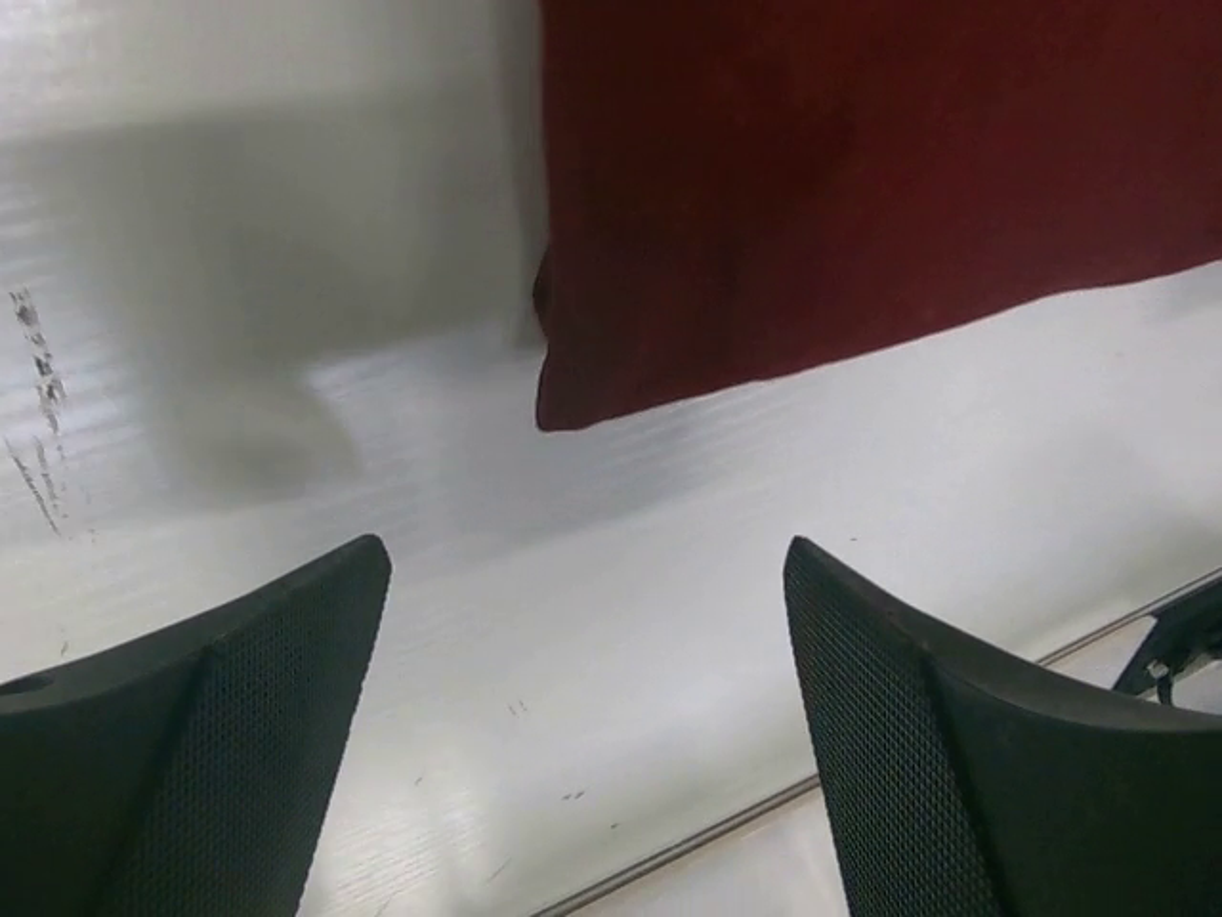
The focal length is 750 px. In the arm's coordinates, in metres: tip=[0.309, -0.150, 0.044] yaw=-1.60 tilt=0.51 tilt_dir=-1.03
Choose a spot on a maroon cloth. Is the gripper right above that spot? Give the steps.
Maroon cloth: at (799, 182)
Spot straight below the gripper: (520, 456)
Gap right in the picture ≈ 0.059 m
Gap up in the picture ≈ 0.059 m
Picture right, in the arm's axes = (cos(yaw), sin(yaw)) = (cos(-1.60), sin(-1.60)) = (-0.029, -1.000)
Picture up, in the arm's axes = (-sin(yaw), cos(yaw)) = (1.000, -0.029)
Move = gap right × picture right + gap up × picture up = 0.059 × (-0.029, -1.000) + 0.059 × (1.000, -0.029) = (0.057, -0.061) m
New position = tip + move = (0.309, -0.150) + (0.057, -0.061) = (0.366, -0.211) m
Distance to move = √(0.057² + (-0.061)²) = 0.083 m
Lined up (within 0.02 m)? 0.083 ≥ 0.02, so no
